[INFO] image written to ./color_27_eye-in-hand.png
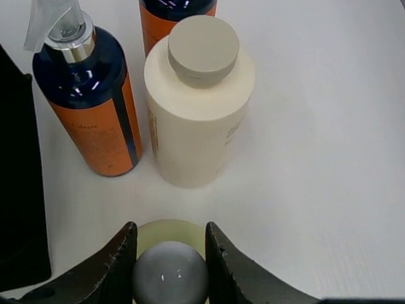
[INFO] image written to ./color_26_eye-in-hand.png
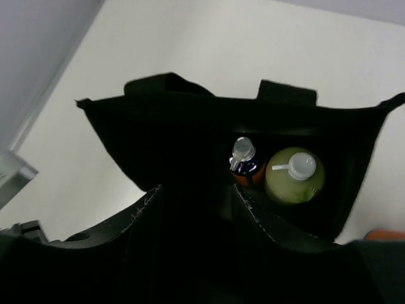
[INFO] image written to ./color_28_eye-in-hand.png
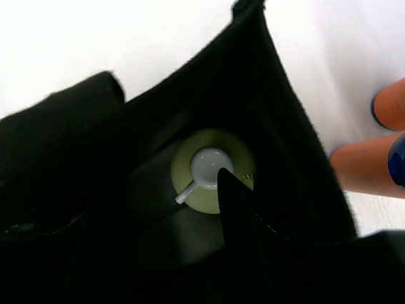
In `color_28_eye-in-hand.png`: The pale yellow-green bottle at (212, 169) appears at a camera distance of 0.189 meters.
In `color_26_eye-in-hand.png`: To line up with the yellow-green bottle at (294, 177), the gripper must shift right.
